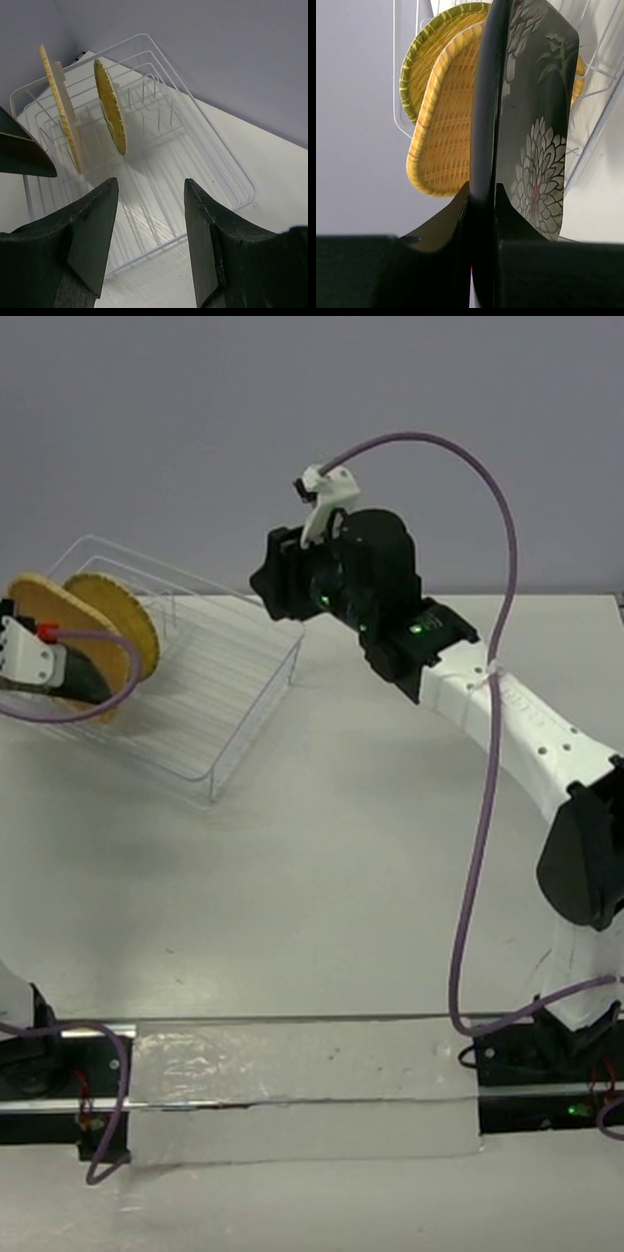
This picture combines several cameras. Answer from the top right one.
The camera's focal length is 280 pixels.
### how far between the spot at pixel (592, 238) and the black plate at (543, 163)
10.8 inches

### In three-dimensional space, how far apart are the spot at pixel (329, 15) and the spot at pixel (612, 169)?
17.1 inches

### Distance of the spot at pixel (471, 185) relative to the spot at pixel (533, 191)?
3.3 inches

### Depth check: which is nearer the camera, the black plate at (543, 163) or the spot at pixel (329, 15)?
the black plate at (543, 163)

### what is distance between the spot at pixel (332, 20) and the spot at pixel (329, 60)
2.2 inches

